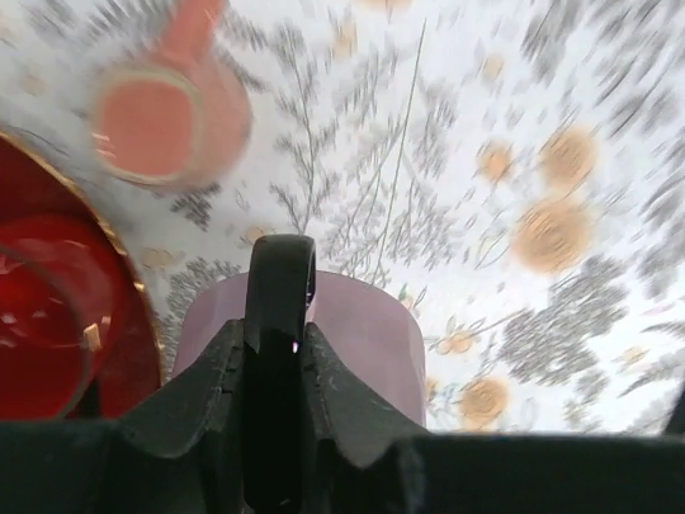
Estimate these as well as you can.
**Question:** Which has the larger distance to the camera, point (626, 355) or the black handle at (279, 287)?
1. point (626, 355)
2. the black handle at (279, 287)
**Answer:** 1. point (626, 355)

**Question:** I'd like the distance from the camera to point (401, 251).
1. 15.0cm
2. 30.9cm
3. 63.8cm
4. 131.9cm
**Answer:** 2. 30.9cm

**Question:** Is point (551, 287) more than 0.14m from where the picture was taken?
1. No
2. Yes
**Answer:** 2. Yes

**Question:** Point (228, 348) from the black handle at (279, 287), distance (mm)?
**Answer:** 17mm

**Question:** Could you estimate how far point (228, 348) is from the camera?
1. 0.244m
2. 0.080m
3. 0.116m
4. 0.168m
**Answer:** 3. 0.116m

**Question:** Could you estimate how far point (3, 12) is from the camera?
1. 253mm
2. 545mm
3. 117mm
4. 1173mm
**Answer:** 1. 253mm

